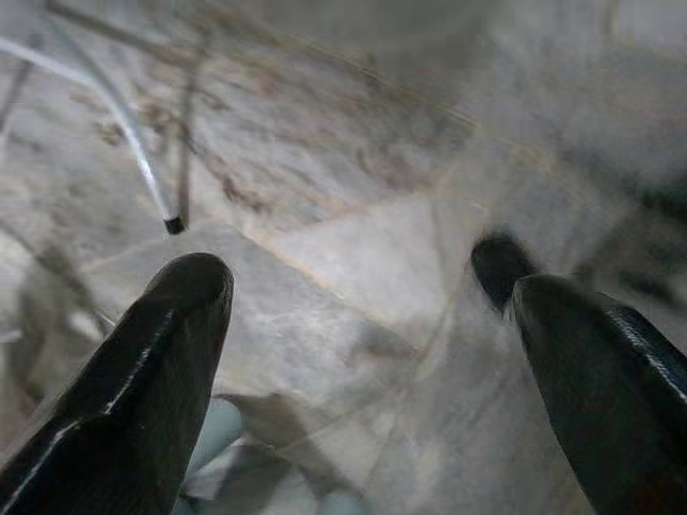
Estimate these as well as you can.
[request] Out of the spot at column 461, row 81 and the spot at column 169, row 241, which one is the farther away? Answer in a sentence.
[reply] It would be the spot at column 169, row 241.
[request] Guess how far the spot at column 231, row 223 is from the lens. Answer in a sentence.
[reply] That's 72.7 cm.
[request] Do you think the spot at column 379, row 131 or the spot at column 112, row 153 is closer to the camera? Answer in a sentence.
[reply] The spot at column 379, row 131 is nearer the lens.
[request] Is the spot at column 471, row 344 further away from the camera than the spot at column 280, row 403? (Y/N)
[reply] N
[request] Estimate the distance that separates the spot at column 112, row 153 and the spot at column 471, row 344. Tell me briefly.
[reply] Straight line: 70.8 cm.
